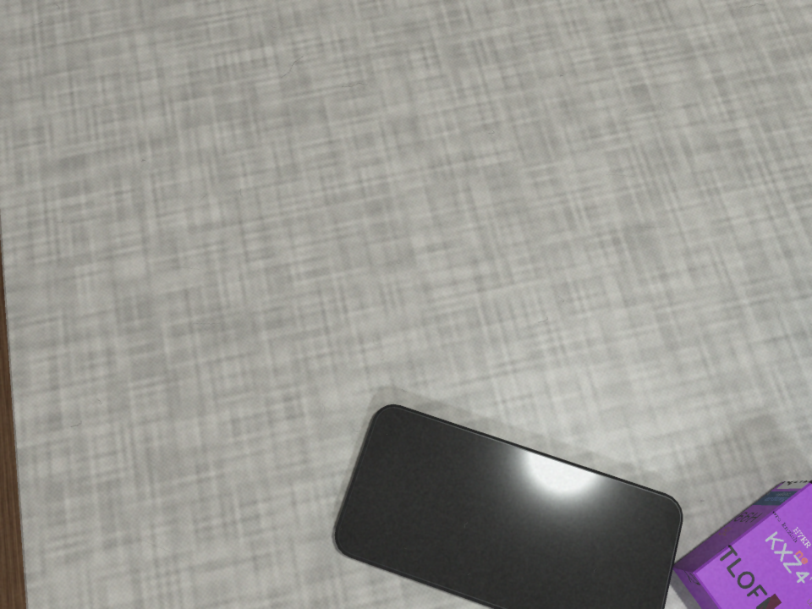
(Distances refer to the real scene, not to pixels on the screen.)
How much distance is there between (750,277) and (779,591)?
0.150 metres

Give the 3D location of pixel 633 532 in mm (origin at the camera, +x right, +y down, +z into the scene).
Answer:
(103, 103, 311)

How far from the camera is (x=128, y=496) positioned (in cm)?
32.4

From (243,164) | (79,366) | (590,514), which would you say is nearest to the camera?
(590,514)

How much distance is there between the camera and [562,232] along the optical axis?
359 mm

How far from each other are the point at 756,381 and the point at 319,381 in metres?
0.215

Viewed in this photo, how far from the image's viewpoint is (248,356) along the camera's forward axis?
0.342m

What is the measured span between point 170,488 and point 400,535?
11.1cm

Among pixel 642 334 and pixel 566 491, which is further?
pixel 642 334

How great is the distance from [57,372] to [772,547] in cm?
33.9

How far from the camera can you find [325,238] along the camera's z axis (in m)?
0.359

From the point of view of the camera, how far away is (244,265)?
35.5cm

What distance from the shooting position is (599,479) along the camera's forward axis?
31.7 centimetres

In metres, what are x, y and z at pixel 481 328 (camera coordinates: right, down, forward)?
(0.038, 0.012, 0.345)

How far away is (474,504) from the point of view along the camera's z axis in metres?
0.314

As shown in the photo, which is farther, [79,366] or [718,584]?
[79,366]

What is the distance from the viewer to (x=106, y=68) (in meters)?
0.387

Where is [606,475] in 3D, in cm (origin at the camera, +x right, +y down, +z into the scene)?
(9.3, 7.9, 31.8)

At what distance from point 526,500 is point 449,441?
4.4cm

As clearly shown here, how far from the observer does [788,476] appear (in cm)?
32.5

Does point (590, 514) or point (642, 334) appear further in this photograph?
point (642, 334)

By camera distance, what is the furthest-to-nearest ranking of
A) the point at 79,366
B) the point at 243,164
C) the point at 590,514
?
the point at 243,164 → the point at 79,366 → the point at 590,514

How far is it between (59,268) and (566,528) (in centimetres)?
28.2
